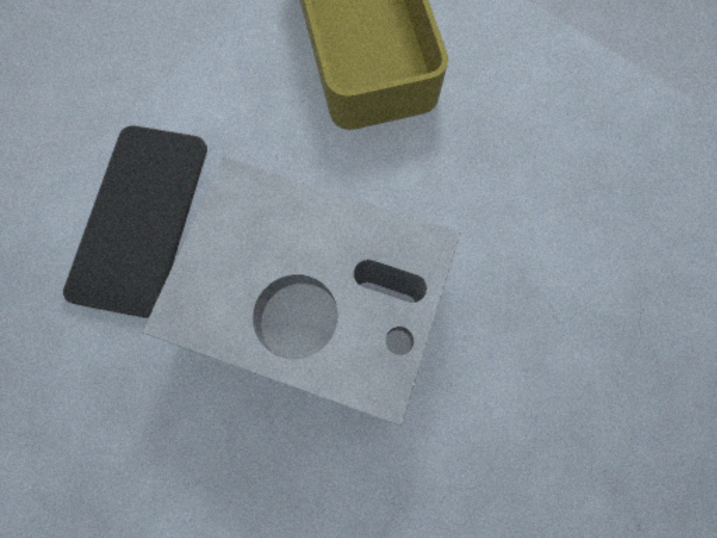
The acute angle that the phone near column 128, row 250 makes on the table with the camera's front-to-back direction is 13 degrees.
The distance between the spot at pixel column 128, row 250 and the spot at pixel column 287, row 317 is 13.6 centimeters.
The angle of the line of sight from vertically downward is 15 degrees.
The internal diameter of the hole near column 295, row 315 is 5.0 centimeters.
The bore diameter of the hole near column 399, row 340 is 1.6 centimeters.
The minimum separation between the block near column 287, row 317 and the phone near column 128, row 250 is 2.4 centimeters.
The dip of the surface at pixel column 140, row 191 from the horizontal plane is 0 degrees.
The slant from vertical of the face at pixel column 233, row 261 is 90 degrees.
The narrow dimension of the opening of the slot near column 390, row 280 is 1.7 centimeters.
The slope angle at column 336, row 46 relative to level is 0 degrees.
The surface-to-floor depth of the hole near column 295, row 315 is 2.3 centimeters.
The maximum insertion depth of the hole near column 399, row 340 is 1.6 centimeters.
